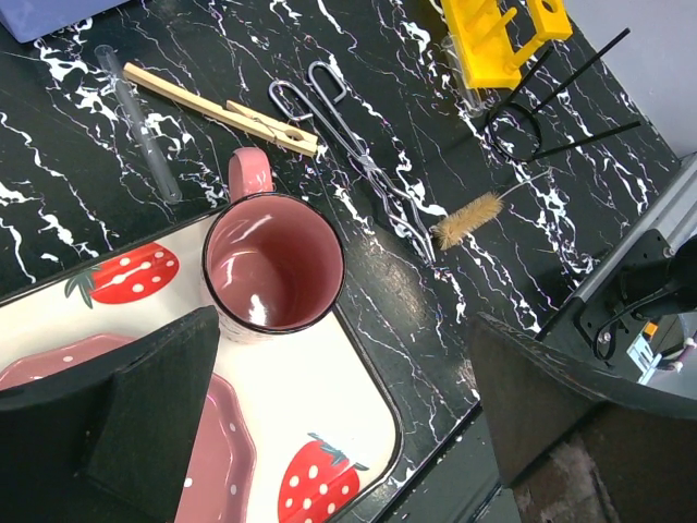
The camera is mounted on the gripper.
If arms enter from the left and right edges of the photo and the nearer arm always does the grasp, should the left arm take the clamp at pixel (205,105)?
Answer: yes
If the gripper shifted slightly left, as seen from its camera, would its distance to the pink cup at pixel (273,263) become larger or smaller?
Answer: smaller
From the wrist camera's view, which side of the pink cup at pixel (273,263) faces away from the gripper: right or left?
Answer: left
